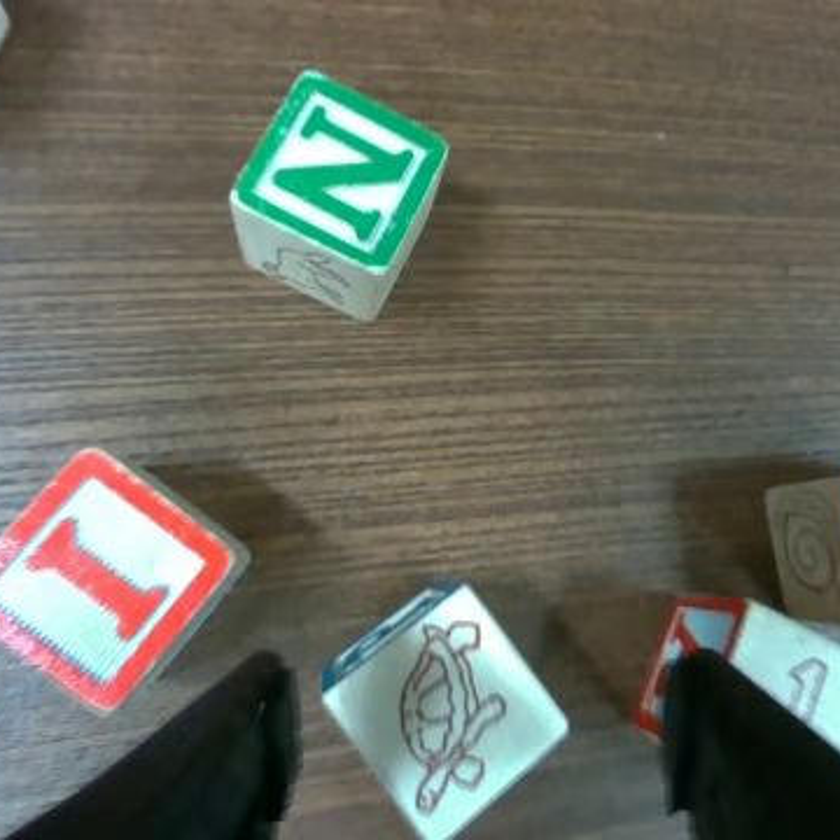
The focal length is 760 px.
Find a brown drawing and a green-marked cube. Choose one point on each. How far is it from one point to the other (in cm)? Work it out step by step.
Brown drawing: pixel (451, 715), depth ≈ 12.3 cm
Green-marked cube: pixel (337, 185), depth ≈ 13.4 cm
Gap across the image ≈ 9.2 cm
Depth gap = 13.4 - 12.3 = 1.1 cm
Total distance = sqrt(gap across the image^2 + depth gap^2) = sqrt(9.2^2 + 1.1^2) = 9.3 cm
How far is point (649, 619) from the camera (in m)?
0.168
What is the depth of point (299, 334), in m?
0.162
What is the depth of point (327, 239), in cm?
13.3
